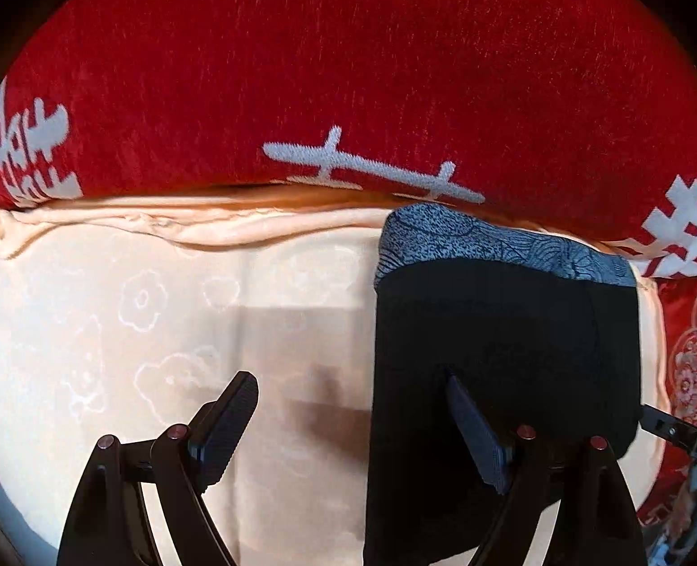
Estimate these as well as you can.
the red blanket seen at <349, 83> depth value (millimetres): 118
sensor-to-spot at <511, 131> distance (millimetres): 131
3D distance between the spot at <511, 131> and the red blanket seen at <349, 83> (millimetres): 100
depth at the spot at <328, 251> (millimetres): 214
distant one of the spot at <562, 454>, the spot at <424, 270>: spot at <424, 270>
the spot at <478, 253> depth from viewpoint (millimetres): 139
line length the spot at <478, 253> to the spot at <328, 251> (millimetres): 115
